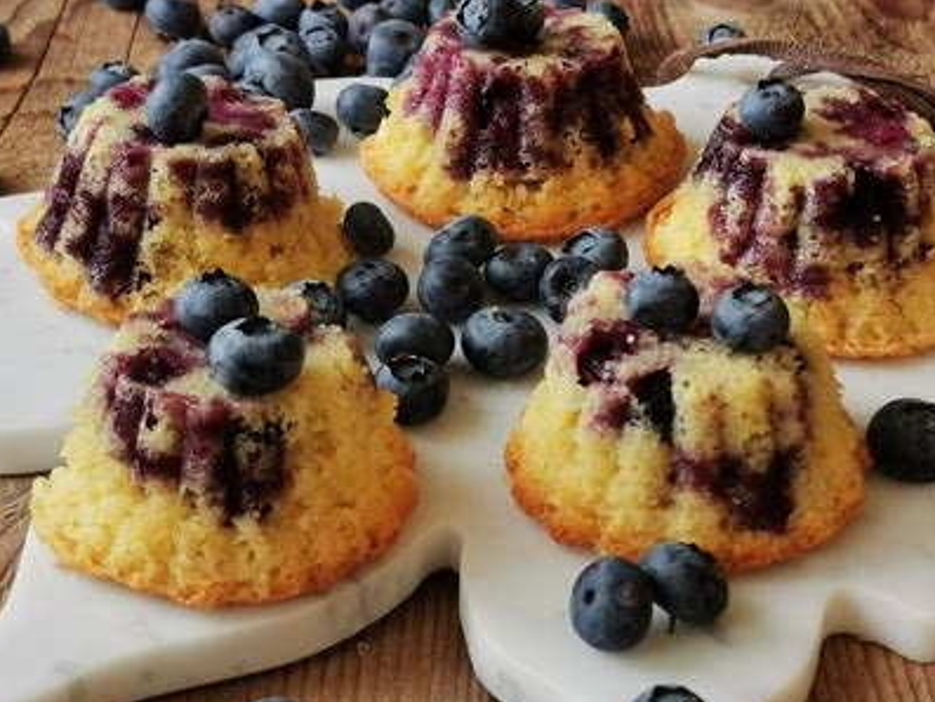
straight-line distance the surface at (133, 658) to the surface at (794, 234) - 15.2 centimetres.
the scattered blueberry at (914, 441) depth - 52.9 centimetres.
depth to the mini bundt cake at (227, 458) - 49.8 centimetres.
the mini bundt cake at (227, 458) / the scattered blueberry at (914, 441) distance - 12.3 centimetres.
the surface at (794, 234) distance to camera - 56.2 centimetres.
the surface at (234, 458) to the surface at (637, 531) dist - 7.0 centimetres.
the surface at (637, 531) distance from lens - 50.9 centimetres.
